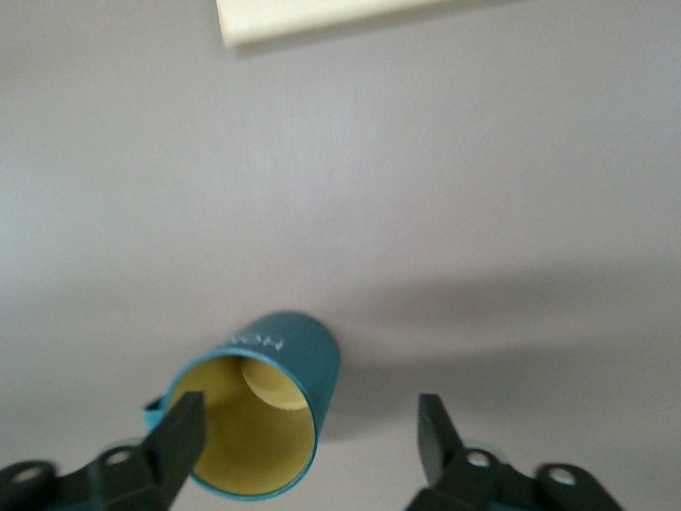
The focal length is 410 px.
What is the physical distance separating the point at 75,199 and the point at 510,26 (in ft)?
1.075

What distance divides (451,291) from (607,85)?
6.28 inches

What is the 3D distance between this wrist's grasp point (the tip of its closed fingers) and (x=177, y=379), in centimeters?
9.0

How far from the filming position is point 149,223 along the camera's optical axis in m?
0.302

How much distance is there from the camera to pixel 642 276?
0.260 meters

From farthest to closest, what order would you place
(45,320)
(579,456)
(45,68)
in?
(45,320) > (45,68) > (579,456)

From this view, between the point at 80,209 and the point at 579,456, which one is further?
the point at 80,209

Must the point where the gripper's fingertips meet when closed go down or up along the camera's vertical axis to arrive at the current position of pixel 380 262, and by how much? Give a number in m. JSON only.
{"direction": "up", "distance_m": 0.056}

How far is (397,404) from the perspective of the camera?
0.290 metres

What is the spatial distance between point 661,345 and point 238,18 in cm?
34.9

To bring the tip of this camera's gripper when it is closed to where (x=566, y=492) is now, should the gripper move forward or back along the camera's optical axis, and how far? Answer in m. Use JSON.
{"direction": "back", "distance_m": 0.070}

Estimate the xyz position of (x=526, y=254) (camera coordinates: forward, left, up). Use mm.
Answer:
(269, -120, 1)

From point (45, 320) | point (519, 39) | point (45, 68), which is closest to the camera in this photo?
point (519, 39)

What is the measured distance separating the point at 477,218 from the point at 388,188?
2.42 inches

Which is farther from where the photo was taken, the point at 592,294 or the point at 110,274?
the point at 110,274

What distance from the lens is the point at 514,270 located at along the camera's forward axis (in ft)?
0.888

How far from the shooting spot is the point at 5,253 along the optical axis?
12.60 inches

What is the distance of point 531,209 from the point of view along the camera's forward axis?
0.871 ft

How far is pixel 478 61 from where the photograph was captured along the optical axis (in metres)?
0.261

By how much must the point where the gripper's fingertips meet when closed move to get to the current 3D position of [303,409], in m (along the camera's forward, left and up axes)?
(0.120, 0.016, -0.045)

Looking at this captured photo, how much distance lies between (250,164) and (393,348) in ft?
0.533

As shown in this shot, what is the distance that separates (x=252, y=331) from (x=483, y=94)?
0.207 meters

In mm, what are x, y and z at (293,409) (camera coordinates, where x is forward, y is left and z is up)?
(287, 35, -106)

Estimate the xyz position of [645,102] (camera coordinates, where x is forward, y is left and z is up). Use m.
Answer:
(0.250, -0.186, 0.095)

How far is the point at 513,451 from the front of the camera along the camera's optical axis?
283 mm

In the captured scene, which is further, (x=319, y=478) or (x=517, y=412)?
(x=319, y=478)

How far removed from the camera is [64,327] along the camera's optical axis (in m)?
0.320
